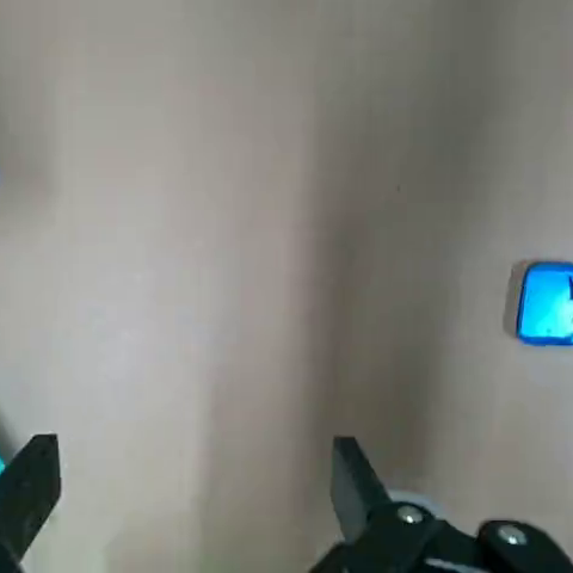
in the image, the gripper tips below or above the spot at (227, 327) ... Below.
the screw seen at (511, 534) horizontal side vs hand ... Right.
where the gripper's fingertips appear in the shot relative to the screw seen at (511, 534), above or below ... Above.
